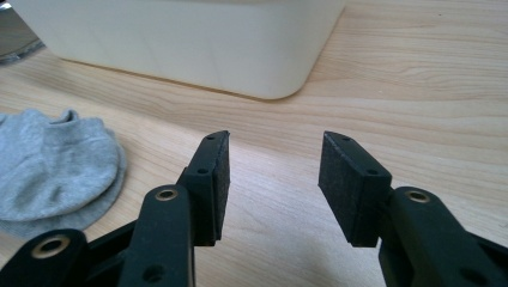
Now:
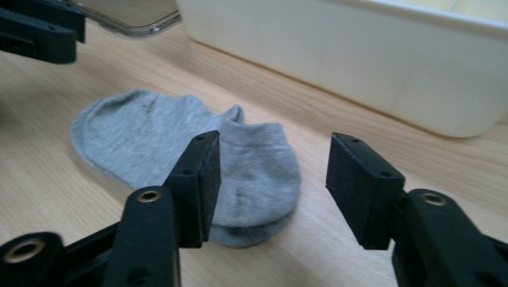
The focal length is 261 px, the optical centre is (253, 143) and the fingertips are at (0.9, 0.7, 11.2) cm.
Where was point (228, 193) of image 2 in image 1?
[44, 191]
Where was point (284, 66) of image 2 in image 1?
[133, 65]
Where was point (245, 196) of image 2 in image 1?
[65, 191]
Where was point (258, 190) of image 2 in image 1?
[80, 183]
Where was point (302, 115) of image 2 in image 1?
[148, 107]
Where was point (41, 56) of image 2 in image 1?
out of view
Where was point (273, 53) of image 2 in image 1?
[118, 55]
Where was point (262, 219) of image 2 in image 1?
[72, 206]
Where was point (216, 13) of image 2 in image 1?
[59, 27]
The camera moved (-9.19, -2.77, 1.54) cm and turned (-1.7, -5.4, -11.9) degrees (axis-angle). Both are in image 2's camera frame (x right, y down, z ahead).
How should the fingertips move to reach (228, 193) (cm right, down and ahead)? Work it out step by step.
Same point in image 1: (44, 191)
Lens distortion: small
Without the rotation = (44, 191) rotated by (1.7, 5.4, 11.9) degrees = (78, 142)
Disparity in x = 78 - 228 = -150 px
Pixels from centre = 78 - 253 = -175 px
Depth = (focal length * move right - pixels from centre * move ahead) / disparity = (261 * (-9.19) - (-175) * 1.54) / (-150) = (-2398.59 - (-269.5)) / (-150) = -2129.09 / (-150) = 14.2 cm
Right of the camera = (x - centre x) * depth / focal length = (228 - 253) * 14.2 / 261 = -1.4 cm
Down from the camera = (y - centre y) * depth / focal length = (193 - 143) * 14.2 / 261 = 2.7 cm
From the fingertips = (right, down, depth) - fingertips = (-1.4, 2.7, 14.2) - (0.9, 0.7, 11.2) = (-2.3, 2.0, 3.0) cm
Between the fingers? no
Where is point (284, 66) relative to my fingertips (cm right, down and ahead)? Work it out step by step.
Same point in image 1: (133, 65)
Lens distortion: small
Without the rotation = (133, 65) rotated by (1.7, 5.4, 11.9) degrees = (179, 39)
Disparity in x = 179 - 284 = -105 px
Pixels from centre = 179 - 253 = -74 px
Depth = (focal length * move right - pixels from centre * move ahead) / disparity = (261 * (-9.19) - (-74) * 1.54) / (-105) = (-2398.59 - (-113.96)) / (-105) = -2284.63 / (-105) = 21.8 cm
Right of the camera = (x - centre x) * depth / focal length = (284 - 253) * 21.8 / 261 = 2.6 cm
Down from the camera = (y - centre y) * depth / focal length = (66 - 143) * 21.8 / 261 = -6.4 cm
From the fingertips = (right, down, depth) - fingertips = (2.6, -6.4, 21.8) - (0.9, 0.7, 11.2) = (1.7, -7.1, 10.6) cm
Between the fingers? no
